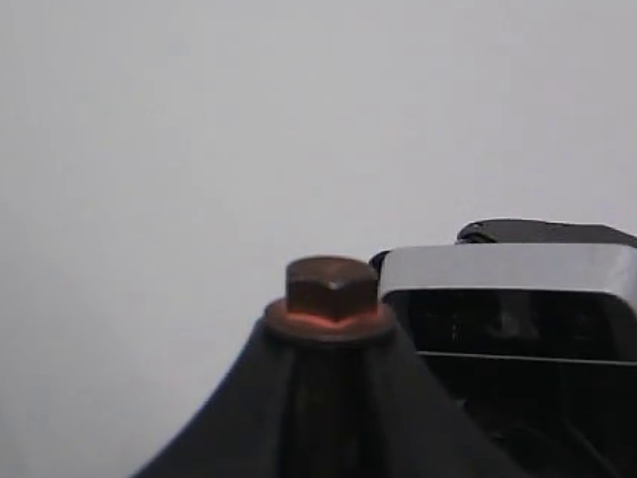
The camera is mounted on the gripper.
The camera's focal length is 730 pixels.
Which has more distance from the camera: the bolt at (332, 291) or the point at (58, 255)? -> The point at (58, 255).
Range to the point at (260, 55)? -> 71.6 centimeters.
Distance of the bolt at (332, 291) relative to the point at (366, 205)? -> 63.3 centimeters.
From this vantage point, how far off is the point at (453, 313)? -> 19.9 centimeters.
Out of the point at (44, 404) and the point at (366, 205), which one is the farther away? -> The point at (44, 404).
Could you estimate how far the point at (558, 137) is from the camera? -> 65.3 centimeters.
